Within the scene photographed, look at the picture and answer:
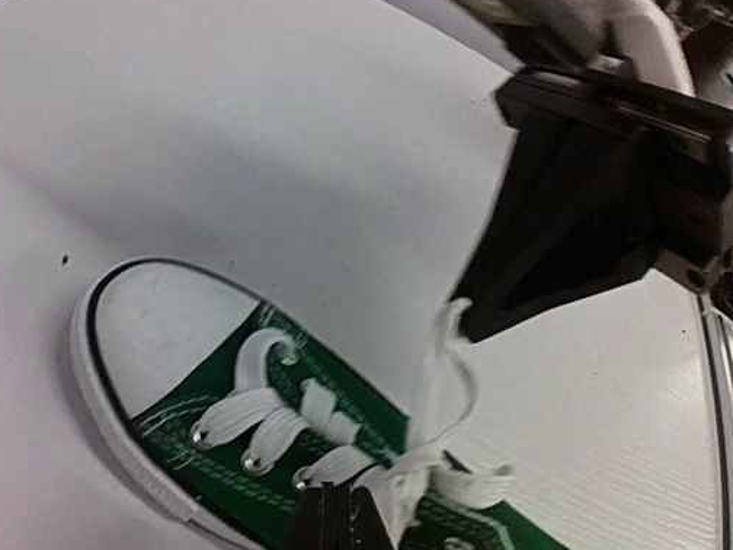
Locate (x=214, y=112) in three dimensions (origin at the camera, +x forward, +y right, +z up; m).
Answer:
(0.306, -0.101, 0.108)

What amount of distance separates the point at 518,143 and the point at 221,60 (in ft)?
0.907

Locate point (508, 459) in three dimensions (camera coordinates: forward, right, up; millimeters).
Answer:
(234, 72, -93)

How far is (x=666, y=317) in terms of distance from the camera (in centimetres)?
38.0

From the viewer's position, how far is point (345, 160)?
1.078 ft

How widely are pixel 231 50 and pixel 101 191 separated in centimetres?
19.3

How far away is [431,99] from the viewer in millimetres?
435

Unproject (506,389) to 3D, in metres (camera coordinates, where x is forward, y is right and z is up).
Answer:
(0.262, 0.078, -0.063)

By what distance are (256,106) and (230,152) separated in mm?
58

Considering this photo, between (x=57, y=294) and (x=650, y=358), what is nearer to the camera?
(x=57, y=294)

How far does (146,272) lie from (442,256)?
186mm

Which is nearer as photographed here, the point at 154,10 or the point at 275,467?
the point at 275,467

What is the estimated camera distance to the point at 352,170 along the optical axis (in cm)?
32.4

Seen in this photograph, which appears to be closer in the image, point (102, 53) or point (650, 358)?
point (102, 53)

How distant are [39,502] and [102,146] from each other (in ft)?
0.643

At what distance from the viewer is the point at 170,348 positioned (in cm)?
15.7

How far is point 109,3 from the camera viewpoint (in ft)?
1.133

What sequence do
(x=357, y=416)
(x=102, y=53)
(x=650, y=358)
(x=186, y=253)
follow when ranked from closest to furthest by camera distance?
(x=357, y=416) < (x=186, y=253) < (x=102, y=53) < (x=650, y=358)

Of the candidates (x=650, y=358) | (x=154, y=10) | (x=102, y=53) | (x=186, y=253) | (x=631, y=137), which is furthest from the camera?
(x=154, y=10)

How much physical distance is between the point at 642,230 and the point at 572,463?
0.153 metres

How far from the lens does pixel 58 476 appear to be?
0.149 metres

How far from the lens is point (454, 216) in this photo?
13.33 inches

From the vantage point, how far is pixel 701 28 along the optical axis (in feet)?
0.485
